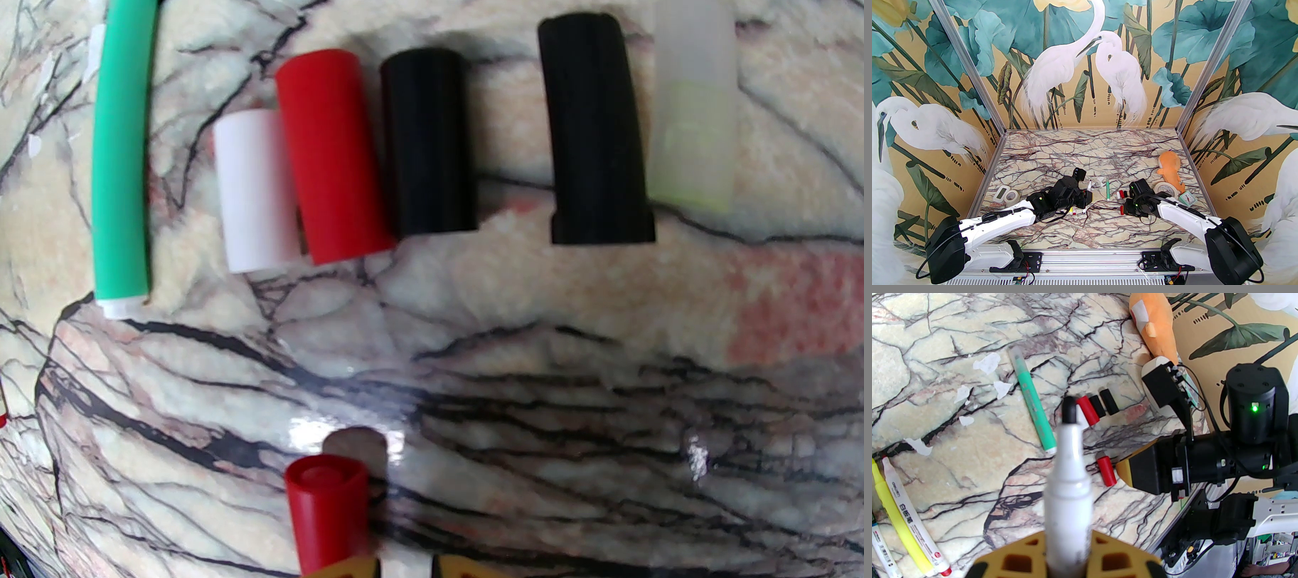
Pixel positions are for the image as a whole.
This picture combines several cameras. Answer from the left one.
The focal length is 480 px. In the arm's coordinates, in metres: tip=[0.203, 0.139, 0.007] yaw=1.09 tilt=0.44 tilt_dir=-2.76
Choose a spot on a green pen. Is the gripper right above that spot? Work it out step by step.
Green pen: at (122, 145)
Spot straight below the gripper: (434, 516)
Offset right in the image: about -0.082 m
Offset up in the image: about 0.086 m
Image right, in the arm's axes = (cos(yaw), sin(yaw)) = (cos(1.09), sin(1.09)) = (0.462, 0.887)
Image up, in the arm's axes = (-sin(yaw), cos(yaw)) = (-0.887, 0.462)
Move = offset right * image right + offset up * image up = -0.082 * (0.462, 0.887) + 0.086 * (-0.887, 0.462) = (-0.114, -0.033) m
Target = tip + move = (0.203, 0.139) + (-0.114, -0.033) = (0.089, 0.106) m
Distance to move = sqrt((-0.114)^2 + (-0.033)^2) = 0.119 m
Lined up (within 0.02 m)? 0.119 >= 0.02, so no
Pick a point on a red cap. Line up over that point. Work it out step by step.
Red cap: at (331, 156)
Spot straight below the gripper: (434, 516)
Offset right in the image: about -0.014 m
Offset up in the image: about 0.074 m
Image right, in the arm's axes = (cos(yaw), sin(yaw)) = (cos(1.09), sin(1.09)) = (0.462, 0.887)
Image up, in the arm's axes = (-sin(yaw), cos(yaw)) = (-0.887, 0.462)
Move = offset right * image right + offset up * image up = -0.014 * (0.462, 0.887) + 0.074 * (-0.887, 0.462) = (-0.072, 0.022) m
Target = tip + move = (0.203, 0.139) + (-0.072, 0.022) = (0.131, 0.161) m
Distance to move = sqrt((-0.072)^2 + 0.022^2) = 0.075 m
Lined up before moving (within 0.02 m)? 0.075 >= 0.02, so no
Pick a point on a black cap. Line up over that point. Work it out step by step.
Black cap: at (428, 141)
Spot straight below the gripper: (434, 516)
Offset right in the image: about 0.001 m
Offset up in the image: about 0.076 m
Image right, in the arm's axes = (cos(yaw), sin(yaw)) = (cos(1.09), sin(1.09)) = (0.462, 0.887)
Image up, in the arm's axes = (-sin(yaw), cos(yaw)) = (-0.887, 0.462)
Move = offset right * image right + offset up * image up = 0.001 * (0.462, 0.887) + 0.076 * (-0.887, 0.462) = (-0.067, 0.036) m
Target = tip + move = (0.203, 0.139) + (-0.067, 0.036) = (0.136, 0.175) m
Distance to move = sqrt((-0.067)^2 + 0.036^2) = 0.076 m
Lined up before moving (within 0.02 m)? 0.076 >= 0.02, so no
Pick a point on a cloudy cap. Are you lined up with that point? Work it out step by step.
Cloudy cap: at (693, 103)
Spot straight below the gripper: (434, 516)
Offset right in the image: about 0.045 m
Offset up in the image: about 0.084 m
Image right, in the arm's axes = (cos(yaw), sin(yaw)) = (cos(1.09), sin(1.09)) = (0.462, 0.887)
Image up, in the arm's axes = (-sin(yaw), cos(yaw)) = (-0.887, 0.462)
Move = offset right * image right + offset up * image up = 0.045 * (0.462, 0.887) + 0.084 * (-0.887, 0.462) = (-0.054, 0.079) m
Target = tip + move = (0.203, 0.139) + (-0.054, 0.079) = (0.149, 0.218) m
Distance to move = sqrt((-0.054)^2 + 0.079^2) = 0.096 m
Lined up (within 0.02 m)? 0.096 >= 0.02, so no
